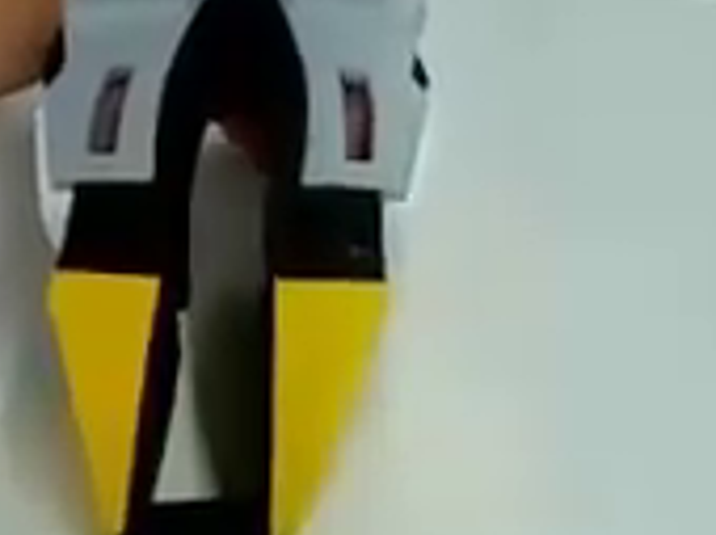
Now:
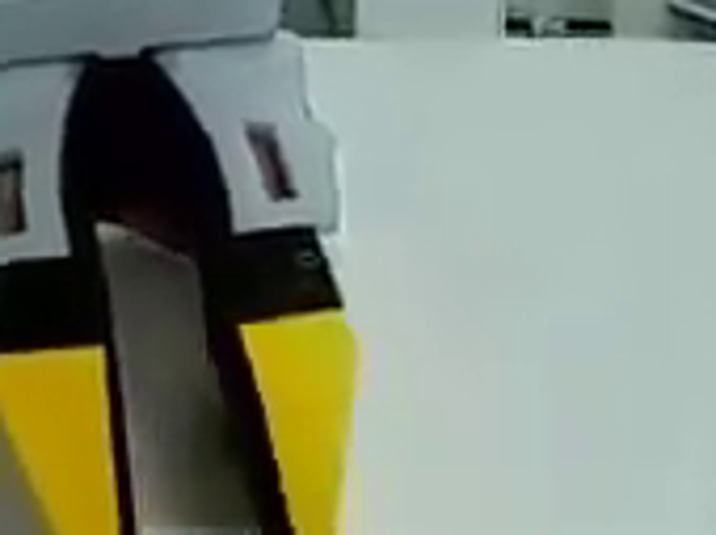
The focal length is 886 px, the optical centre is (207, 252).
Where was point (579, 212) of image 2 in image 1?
[678, 164]
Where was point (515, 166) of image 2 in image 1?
[618, 113]
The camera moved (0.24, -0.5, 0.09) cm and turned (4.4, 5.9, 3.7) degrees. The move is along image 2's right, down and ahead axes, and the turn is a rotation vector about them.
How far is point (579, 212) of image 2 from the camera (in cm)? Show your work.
In image 1: (678, 164)
Lens distortion: too large to triangulate
Depth ≈ 33.3 cm
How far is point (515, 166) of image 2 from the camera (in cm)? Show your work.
In image 1: (618, 113)
Lens distortion: too large to triangulate
Depth ≈ 38.2 cm
